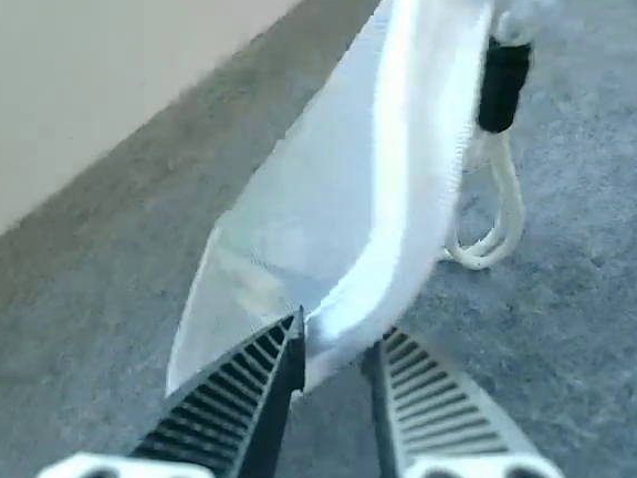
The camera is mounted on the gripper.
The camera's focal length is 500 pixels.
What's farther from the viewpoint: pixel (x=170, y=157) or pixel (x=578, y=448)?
Pixel (x=170, y=157)
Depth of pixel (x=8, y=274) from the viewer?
41.0 cm
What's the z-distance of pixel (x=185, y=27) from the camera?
46.0 cm
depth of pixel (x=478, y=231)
25.7 cm
